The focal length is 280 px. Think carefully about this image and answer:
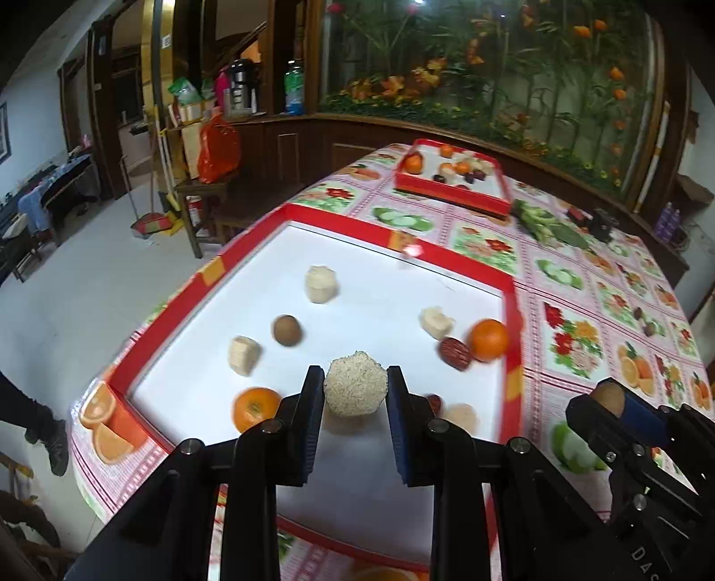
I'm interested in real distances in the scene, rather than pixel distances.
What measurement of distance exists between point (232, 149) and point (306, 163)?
16.17 inches

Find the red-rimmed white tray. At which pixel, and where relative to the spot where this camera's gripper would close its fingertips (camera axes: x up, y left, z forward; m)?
(508, 291), offset (0.046, -0.155, 0.116)

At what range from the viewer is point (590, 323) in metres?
0.245

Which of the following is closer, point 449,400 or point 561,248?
point 449,400

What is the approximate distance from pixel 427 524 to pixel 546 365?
176mm

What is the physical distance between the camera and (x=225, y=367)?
180 mm

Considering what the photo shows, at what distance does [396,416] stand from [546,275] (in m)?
0.330

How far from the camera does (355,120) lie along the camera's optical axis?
110.3 cm

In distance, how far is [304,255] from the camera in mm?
275

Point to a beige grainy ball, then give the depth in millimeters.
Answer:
(355, 389), 112 millimeters

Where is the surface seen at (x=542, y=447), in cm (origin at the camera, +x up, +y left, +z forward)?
(-11.0, -14.3, 15.3)

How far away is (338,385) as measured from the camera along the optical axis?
113mm

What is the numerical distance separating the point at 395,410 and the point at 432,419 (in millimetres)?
16

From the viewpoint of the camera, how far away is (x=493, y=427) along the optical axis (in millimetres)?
163

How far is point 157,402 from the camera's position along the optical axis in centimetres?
15.2

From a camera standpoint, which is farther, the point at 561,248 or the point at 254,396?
the point at 561,248

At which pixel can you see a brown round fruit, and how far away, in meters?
[287,329], 0.186 meters

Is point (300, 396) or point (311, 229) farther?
point (311, 229)

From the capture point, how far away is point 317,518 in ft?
0.389

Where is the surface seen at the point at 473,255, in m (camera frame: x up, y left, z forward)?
(0.058, -0.146, 0.314)
